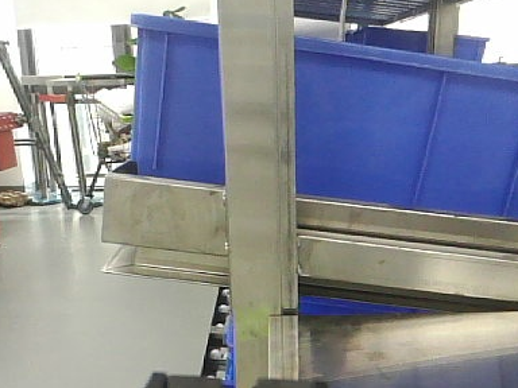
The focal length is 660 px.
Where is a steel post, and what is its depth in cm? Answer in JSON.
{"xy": [258, 159], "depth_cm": 57.3}
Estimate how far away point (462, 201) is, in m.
0.715
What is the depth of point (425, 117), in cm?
69.5
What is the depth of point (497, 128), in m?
0.696
